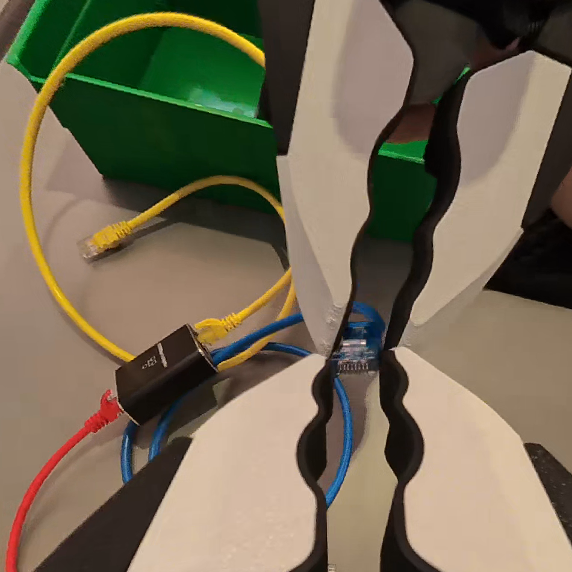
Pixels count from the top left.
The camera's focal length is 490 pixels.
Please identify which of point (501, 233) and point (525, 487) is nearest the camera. point (525, 487)
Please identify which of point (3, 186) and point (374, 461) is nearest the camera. point (374, 461)
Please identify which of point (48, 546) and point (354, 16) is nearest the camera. point (354, 16)
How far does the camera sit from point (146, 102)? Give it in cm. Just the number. 34.7
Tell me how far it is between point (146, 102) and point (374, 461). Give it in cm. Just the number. 27.1
